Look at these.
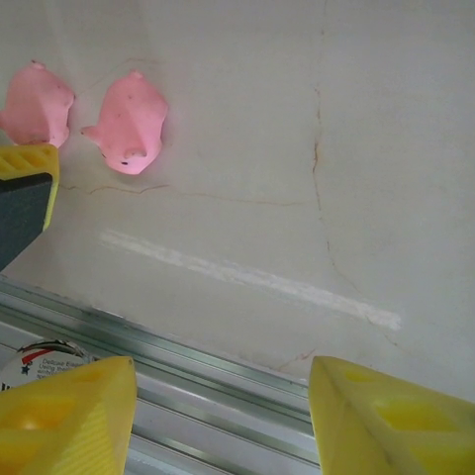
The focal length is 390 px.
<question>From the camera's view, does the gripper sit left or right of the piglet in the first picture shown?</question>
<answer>right</answer>
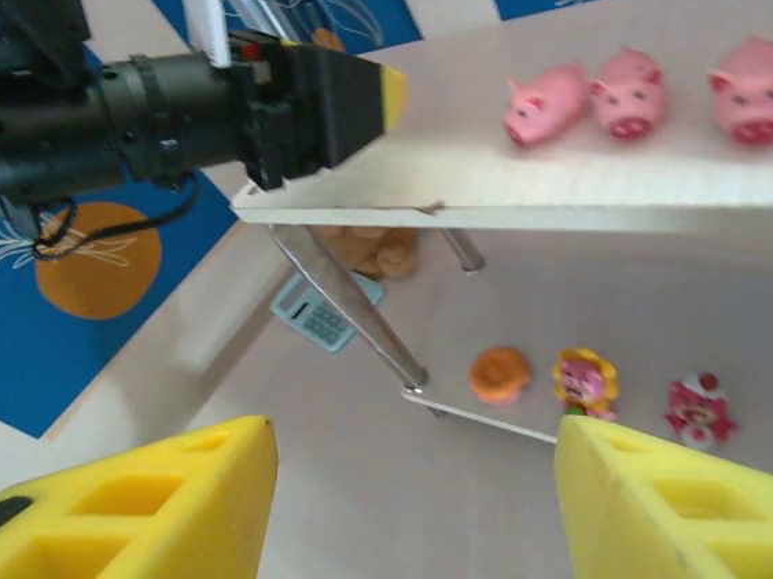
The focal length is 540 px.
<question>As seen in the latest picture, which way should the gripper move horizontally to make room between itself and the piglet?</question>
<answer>left</answer>
